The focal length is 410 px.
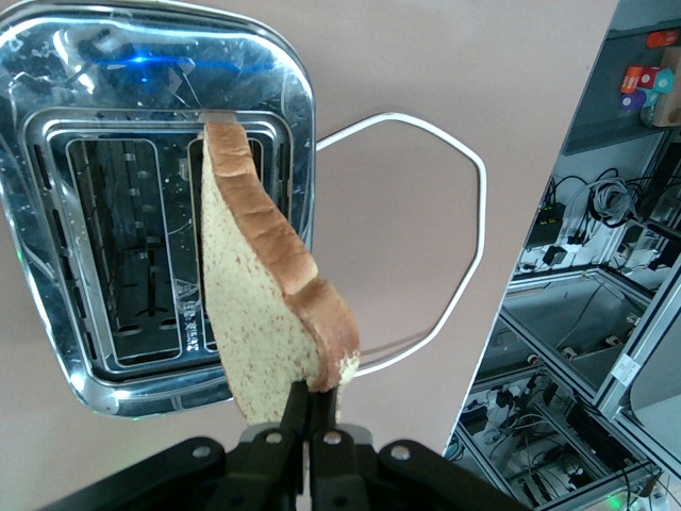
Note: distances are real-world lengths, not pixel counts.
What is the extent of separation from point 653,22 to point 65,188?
1.85 metres

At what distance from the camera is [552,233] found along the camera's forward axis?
1.66 meters

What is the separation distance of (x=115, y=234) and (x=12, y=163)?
6.6 cm

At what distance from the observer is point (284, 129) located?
21.6 cm

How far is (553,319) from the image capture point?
2.20m

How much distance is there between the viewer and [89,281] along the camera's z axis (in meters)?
0.22

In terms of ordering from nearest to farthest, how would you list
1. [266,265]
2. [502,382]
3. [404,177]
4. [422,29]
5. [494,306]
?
1. [266,265]
2. [422,29]
3. [404,177]
4. [494,306]
5. [502,382]

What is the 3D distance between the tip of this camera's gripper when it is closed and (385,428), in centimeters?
62.2

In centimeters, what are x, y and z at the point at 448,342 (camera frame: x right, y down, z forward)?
(17.1, 13.8, 67.0)

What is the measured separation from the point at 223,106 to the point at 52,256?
115 mm

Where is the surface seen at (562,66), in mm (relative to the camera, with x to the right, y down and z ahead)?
(260, -226, 484)

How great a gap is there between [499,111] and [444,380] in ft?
1.50

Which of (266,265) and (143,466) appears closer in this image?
(143,466)

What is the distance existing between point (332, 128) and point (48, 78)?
278 millimetres

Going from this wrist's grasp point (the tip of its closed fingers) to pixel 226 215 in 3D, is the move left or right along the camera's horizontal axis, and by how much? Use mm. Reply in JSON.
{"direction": "left", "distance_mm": 38}

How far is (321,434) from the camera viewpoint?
11.8cm

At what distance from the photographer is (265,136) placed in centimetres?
21.5

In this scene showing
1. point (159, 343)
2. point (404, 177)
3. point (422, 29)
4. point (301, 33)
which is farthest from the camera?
point (404, 177)

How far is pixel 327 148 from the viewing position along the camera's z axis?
42.4 centimetres

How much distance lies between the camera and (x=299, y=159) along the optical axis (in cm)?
22.7

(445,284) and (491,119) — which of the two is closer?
(491,119)

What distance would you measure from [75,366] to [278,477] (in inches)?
8.19

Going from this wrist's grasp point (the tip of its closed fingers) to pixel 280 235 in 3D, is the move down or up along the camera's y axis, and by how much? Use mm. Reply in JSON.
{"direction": "up", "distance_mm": 68}

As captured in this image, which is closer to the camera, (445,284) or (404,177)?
(404,177)

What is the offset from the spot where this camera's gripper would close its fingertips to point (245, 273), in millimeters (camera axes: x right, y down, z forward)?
(-29, -53, 2)

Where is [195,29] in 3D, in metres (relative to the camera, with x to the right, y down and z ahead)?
(-0.065, -0.101, 0.180)

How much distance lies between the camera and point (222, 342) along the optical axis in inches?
8.19
